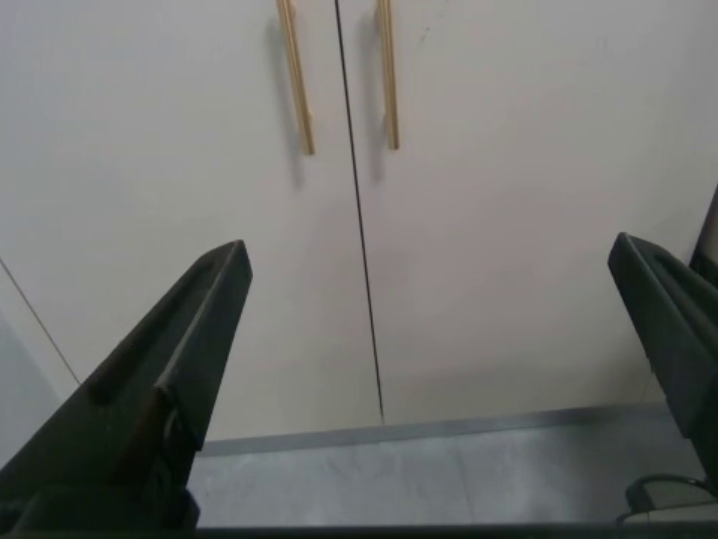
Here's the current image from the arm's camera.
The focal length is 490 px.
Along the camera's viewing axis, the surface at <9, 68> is 0.43 m out.
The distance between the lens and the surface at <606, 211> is 0.51 m.
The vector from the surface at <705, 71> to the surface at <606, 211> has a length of 0.15 m.
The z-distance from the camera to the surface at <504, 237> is 0.53 m.
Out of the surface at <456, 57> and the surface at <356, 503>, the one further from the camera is the surface at <356, 503>.
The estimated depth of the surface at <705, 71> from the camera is 0.42 m.
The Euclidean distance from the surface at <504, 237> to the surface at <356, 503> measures 0.47 m.
